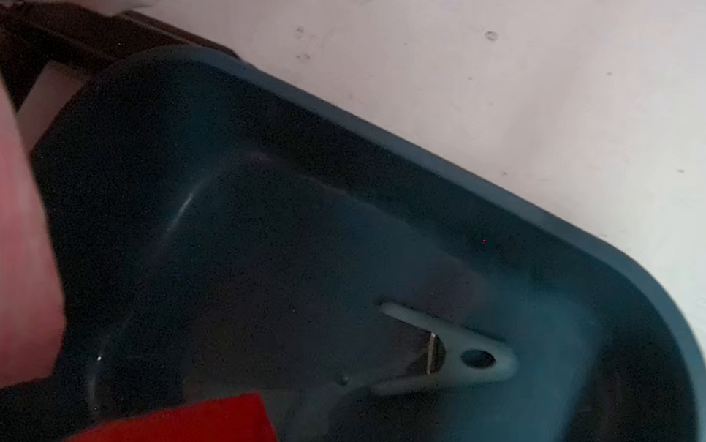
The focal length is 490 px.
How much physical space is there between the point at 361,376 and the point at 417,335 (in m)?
0.029

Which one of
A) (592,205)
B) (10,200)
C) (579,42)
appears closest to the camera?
(10,200)

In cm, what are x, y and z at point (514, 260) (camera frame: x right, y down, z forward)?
(6.4, 1.5, 18.4)

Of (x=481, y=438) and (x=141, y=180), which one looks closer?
(x=481, y=438)

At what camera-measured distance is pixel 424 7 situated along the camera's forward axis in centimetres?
25.2

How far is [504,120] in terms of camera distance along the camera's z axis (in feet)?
0.730

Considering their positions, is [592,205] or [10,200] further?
[592,205]

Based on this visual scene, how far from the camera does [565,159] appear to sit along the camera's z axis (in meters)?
0.208

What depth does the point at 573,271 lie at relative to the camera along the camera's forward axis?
0.512 ft

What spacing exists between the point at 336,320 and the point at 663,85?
0.591 ft

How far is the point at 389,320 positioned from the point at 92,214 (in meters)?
0.124

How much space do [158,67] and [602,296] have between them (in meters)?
0.180

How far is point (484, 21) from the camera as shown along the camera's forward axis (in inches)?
9.43

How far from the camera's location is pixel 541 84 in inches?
8.70

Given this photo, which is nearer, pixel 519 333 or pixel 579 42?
pixel 519 333

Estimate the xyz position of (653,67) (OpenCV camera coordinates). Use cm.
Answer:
(14.0, -6.8, 20.5)

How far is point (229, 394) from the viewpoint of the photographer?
231mm

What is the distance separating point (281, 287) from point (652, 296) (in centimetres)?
15.8

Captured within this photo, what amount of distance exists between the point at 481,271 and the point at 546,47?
10.9 cm

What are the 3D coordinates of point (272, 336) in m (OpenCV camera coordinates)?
(-0.032, 0.048, 0.230)

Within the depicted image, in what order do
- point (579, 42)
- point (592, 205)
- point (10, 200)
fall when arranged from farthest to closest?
point (579, 42) > point (592, 205) > point (10, 200)

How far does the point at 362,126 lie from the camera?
17.1 centimetres

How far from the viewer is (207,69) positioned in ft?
0.658
